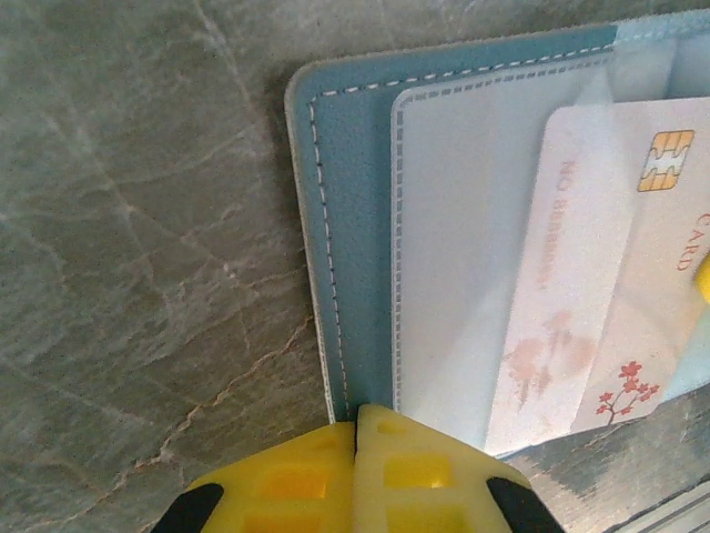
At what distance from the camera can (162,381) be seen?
0.075 m

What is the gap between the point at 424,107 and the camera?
0.066 metres

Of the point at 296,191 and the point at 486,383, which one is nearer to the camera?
the point at 296,191

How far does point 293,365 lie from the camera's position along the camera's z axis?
84 mm

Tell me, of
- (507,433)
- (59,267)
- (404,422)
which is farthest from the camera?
(507,433)

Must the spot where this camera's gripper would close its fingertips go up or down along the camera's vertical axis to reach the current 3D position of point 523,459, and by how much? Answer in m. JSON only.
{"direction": "down", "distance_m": 0.023}

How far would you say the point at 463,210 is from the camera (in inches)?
2.98

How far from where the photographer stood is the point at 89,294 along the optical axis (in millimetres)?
65

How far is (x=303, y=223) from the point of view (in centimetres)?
7.1

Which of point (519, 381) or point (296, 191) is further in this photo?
point (519, 381)

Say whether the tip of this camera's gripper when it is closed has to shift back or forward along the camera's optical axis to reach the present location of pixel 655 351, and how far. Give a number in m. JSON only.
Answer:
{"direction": "forward", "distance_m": 0.019}

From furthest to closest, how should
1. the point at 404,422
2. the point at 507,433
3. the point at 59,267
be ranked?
the point at 507,433 → the point at 404,422 → the point at 59,267

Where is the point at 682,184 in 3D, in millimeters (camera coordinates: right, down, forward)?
(66, -16, 86)

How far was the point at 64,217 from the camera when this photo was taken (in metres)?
0.059

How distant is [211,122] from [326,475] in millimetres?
56

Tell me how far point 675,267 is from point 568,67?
0.057 m

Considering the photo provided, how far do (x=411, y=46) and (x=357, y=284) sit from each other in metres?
0.039

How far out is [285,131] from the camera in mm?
65

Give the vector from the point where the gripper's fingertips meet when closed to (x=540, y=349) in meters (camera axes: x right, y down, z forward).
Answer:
(0.042, -0.016, 0.005)

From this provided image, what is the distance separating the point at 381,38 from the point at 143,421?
0.246 feet

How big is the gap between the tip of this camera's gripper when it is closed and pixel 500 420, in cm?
3.8

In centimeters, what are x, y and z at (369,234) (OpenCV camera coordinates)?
(0.3, -0.5, 7.3)

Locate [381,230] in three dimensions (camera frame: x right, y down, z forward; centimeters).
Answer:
(0.5, -0.6, 7.3)

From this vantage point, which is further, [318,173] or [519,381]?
[519,381]

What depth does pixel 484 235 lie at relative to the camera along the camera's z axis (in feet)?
0.260

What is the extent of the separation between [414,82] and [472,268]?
35 millimetres
